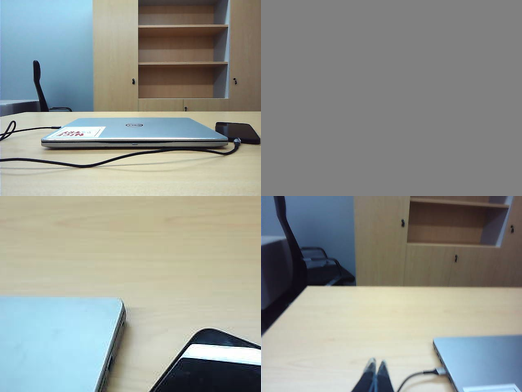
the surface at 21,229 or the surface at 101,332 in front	The surface at 101,332
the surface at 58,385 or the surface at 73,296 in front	The surface at 58,385
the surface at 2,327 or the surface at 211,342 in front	The surface at 211,342
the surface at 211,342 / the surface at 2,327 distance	7.4 in
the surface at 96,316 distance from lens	14.4 in
